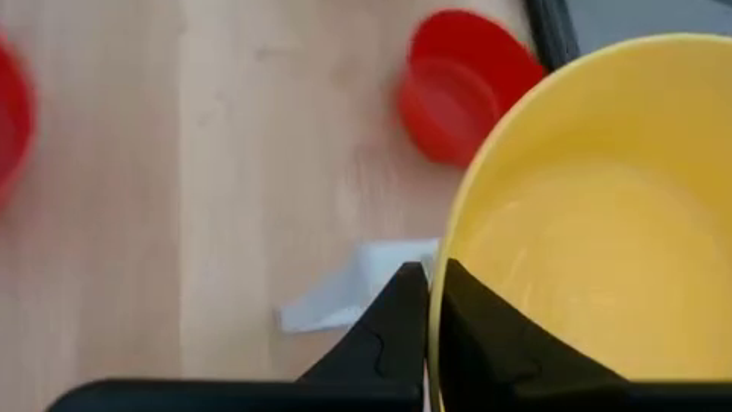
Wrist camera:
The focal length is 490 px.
distance from camera to the spot at pixel 415,161 in centimetres? -> 35 cm.
Depth estimate for the spot at pixel 113,344, please. Give it in centimetres. -> 24 cm.
Roughly how far is the spot at pixel 415,161 from the spot at pixel 621,76 in the actual scene in centimetres? -> 23 cm.
please estimate depth for the spot at pixel 621,76
Give it in centimetres. -> 12 cm.
the camera and the spot at pixel 623,215 more than 7.4 cm apart? (Y/N) -> Y.
how much behind the spot at pixel 199,46 is the spot at pixel 498,91
Give it in centimetres. -> 8 cm.
